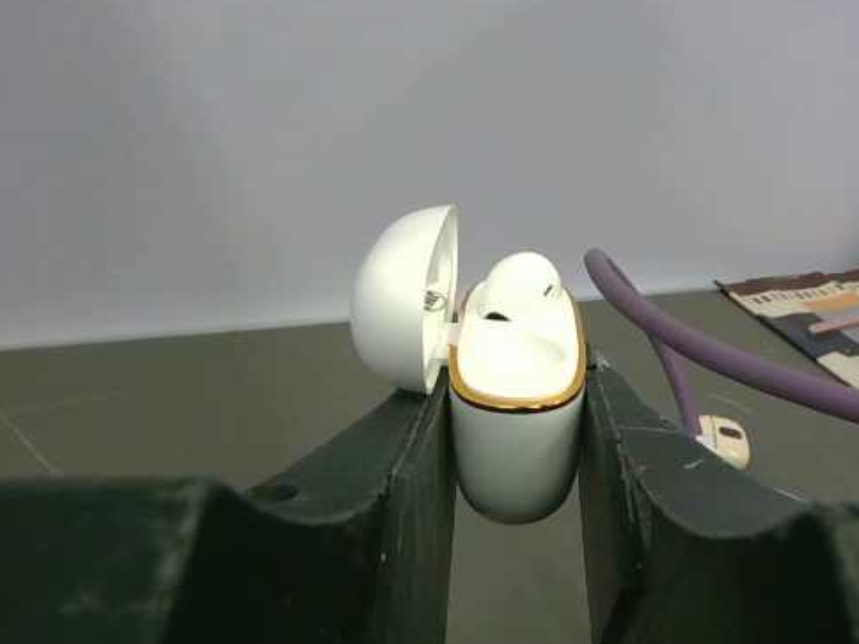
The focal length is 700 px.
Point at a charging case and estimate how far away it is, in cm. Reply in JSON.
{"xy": [517, 371], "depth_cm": 11.3}
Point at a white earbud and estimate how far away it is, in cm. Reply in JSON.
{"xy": [522, 286], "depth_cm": 13.3}
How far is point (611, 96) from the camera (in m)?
0.713
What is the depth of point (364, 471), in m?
0.083
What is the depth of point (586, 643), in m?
0.397
